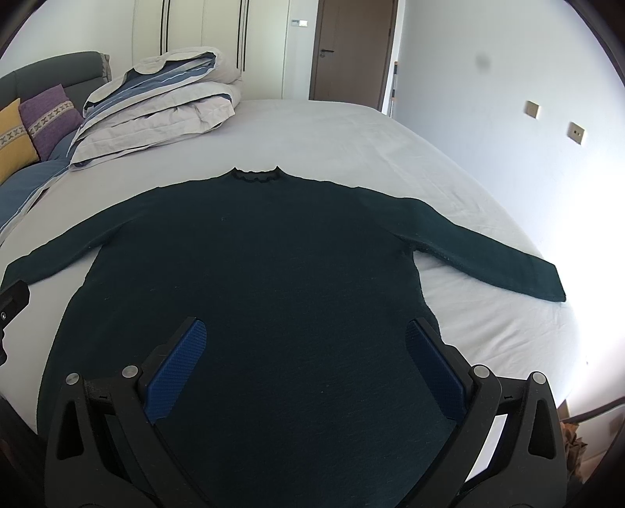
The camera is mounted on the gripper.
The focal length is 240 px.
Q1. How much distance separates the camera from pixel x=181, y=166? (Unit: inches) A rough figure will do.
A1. 21 inches

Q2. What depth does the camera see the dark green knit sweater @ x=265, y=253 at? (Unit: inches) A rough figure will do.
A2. 13 inches

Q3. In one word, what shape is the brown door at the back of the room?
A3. Rectangular

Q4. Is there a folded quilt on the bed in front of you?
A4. Yes, near the headboard.

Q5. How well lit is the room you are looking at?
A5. The room is brightly lit, with the white wall on the right looking especially bright.

